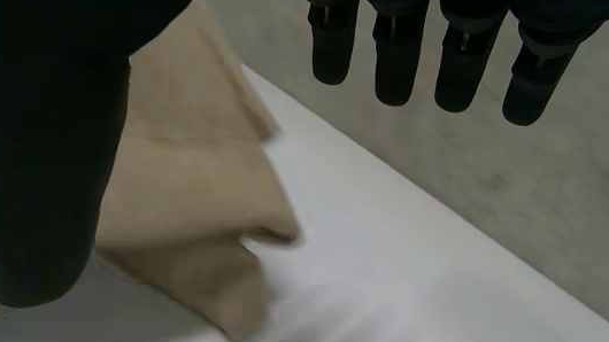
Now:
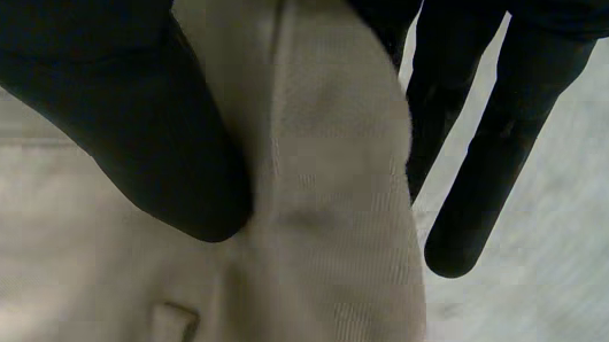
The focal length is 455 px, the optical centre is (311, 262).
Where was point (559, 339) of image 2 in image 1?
[607, 196]
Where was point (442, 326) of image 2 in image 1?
[491, 199]
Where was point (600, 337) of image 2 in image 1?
out of view
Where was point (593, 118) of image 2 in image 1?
out of view
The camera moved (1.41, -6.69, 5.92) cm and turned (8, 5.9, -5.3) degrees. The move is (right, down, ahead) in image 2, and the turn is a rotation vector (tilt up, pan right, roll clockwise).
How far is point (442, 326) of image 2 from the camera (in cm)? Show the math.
In image 1: (491, 199)
Lens distortion: small
With the camera's turn undone = (491, 199) rotated by (-8, -5.9, 5.3) degrees = (440, 278)
Parallax in y = 278 - 326 = -48 px
Pixels from centre = 278 - 262 = 16 px
Depth = (focal length · move down - pixels from centre · move ahead) / parallax = (455 · (-6.69) - 16 · 5.92) / (-48) = (-3043.95 - 94.72) / (-48) = -3138.67 / (-48) = 65.4 cm
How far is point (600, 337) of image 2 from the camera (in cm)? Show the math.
In image 1: out of view, so can't triangulate
Estimated depth ≈ 56.1 cm
